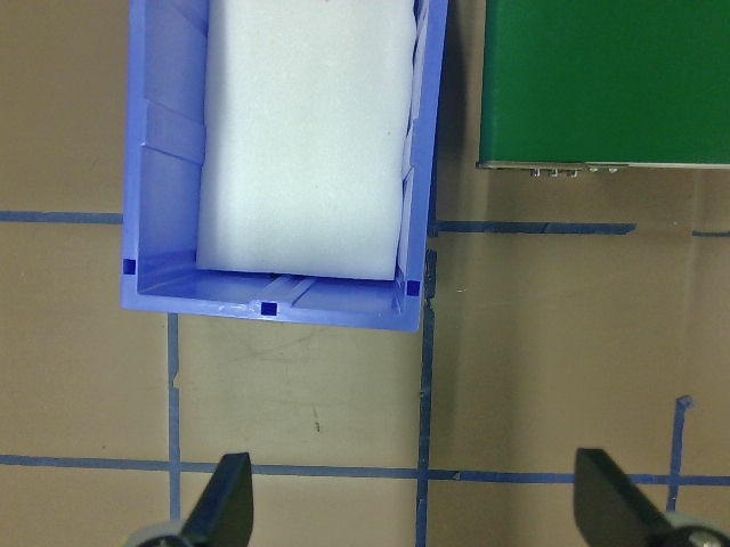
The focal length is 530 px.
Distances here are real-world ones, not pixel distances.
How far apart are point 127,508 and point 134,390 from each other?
0.125 meters

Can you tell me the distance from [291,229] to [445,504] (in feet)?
1.000

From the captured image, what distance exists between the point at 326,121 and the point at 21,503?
1.604ft

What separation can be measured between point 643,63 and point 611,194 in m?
0.117

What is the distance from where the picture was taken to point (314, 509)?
0.521 m

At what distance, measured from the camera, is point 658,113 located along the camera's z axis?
1.312ft

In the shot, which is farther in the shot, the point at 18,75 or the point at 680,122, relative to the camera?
the point at 18,75

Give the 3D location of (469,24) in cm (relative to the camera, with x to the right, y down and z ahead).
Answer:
(8.7, -21.9, 46.2)

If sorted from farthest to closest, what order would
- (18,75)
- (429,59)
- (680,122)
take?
(18,75) → (680,122) → (429,59)

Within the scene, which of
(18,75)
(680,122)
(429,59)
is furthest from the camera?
(18,75)

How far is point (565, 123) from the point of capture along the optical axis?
1.323ft

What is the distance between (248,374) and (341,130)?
0.245 meters

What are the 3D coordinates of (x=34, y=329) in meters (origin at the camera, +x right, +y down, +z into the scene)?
(-0.324, 0.054, 0.510)

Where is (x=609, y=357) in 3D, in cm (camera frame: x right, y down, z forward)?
(22.4, 7.8, 49.2)

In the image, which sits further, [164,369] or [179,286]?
[164,369]

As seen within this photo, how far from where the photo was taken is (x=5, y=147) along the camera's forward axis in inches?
19.28

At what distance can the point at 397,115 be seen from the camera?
0.444 m

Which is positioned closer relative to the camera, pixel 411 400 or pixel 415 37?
pixel 415 37

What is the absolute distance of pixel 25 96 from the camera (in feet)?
1.586

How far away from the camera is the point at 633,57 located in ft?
1.301

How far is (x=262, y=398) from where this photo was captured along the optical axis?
0.509m

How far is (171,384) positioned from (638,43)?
49.7 cm

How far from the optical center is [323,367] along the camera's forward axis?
50.3 centimetres
